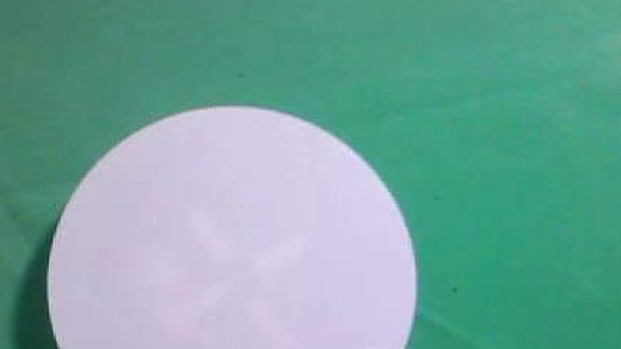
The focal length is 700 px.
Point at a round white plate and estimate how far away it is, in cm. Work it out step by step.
Pixel: (232, 249)
Opposite edges: (58, 340), (383, 185)
Span in pixels = sqrt((383 - 58)^2 + (340 - 185)^2) = 360 px
Real span: about 11.8 cm
Depth = focal length * real span / span in pixels = 700 * 11.8 / 360 = 22.9 cm
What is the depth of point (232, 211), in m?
0.240
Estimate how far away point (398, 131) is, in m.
0.250
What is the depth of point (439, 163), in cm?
24.8
